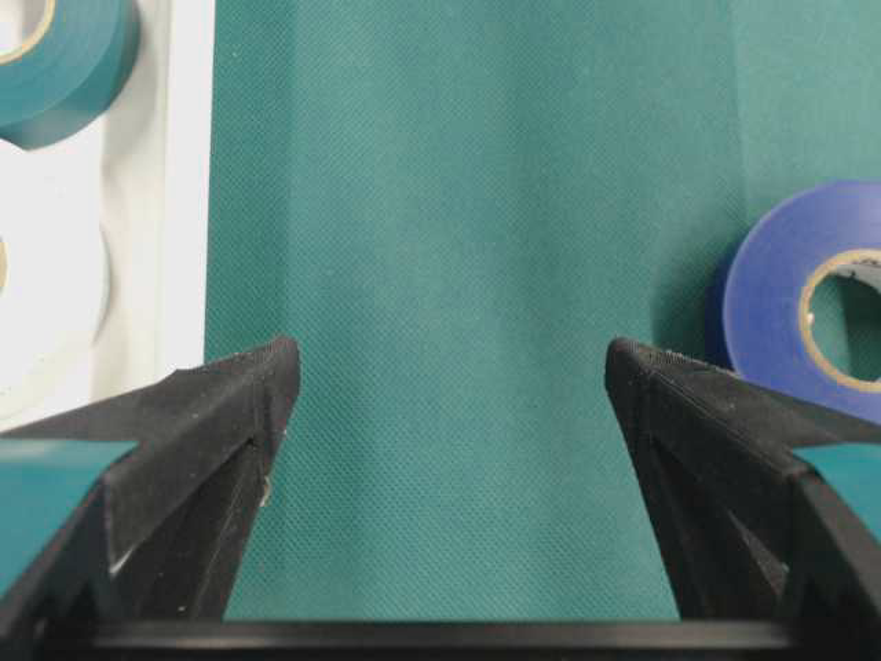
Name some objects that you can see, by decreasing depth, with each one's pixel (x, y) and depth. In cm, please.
1. white box: [146, 159]; 24.8 cm
2. blue tape roll: [80, 55]; 23.4 cm
3. white tape roll: [54, 269]; 22.4 cm
4. blue tape roll: [760, 317]; 22.2 cm

